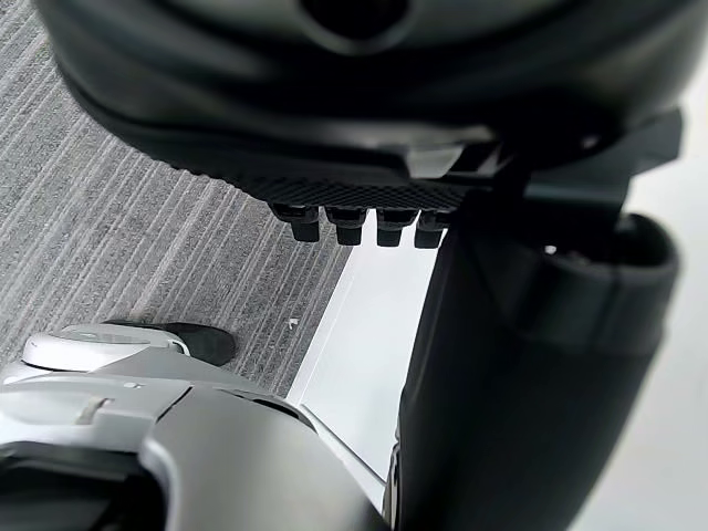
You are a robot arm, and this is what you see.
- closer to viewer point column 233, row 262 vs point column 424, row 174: Point column 424, row 174
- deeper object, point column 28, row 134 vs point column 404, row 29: Point column 28, row 134
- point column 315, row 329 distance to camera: 62 centimeters
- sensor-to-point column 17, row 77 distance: 47 centimeters
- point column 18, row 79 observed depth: 47 centimeters
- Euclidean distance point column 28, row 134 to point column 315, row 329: 52 centimeters
